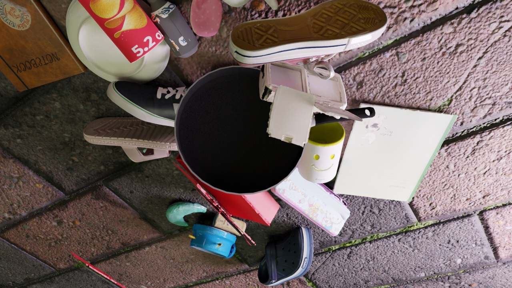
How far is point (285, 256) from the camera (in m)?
0.922
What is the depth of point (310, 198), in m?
0.775
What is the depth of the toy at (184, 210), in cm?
94.0
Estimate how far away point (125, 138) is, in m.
0.708
